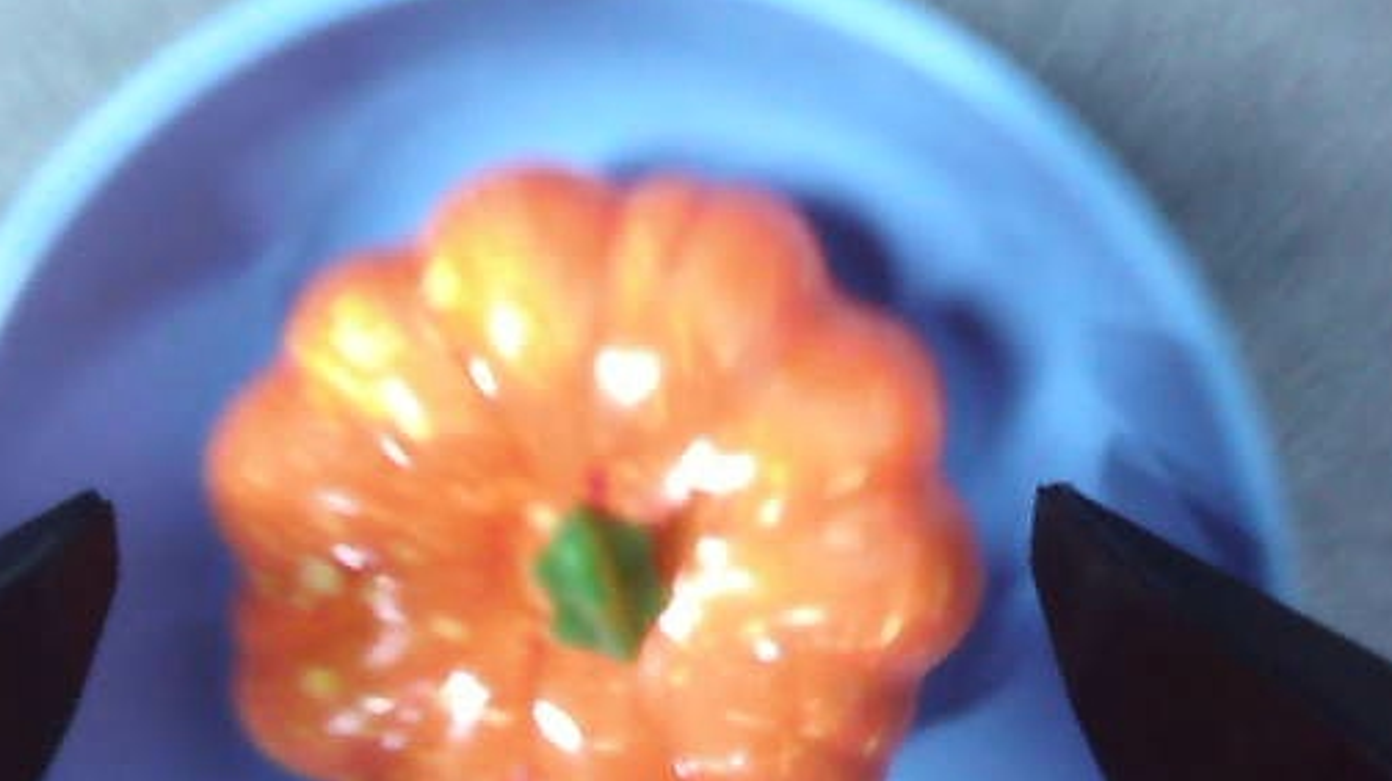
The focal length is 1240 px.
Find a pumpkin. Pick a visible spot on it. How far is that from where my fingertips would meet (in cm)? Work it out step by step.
Where the fingertips would meet: at (581, 529), depth ≈ 12.3 cm
Pumpkin: at (603, 525), depth ≈ 11.5 cm
Ahead = object depth − fingertip depth = 11.5 − 12.3 = -0.8 cm
Right of the fingertips ≈ 0.2 cm
Down from the fingertips ≈ -0.2 cm
Total distance = √(ahead² + right² + down²) = √((-0.8)² + 0.2² + (-0.2)²) = 0.8 cm
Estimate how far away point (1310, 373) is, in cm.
16.7
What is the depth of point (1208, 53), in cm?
17.0
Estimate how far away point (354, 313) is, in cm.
12.4
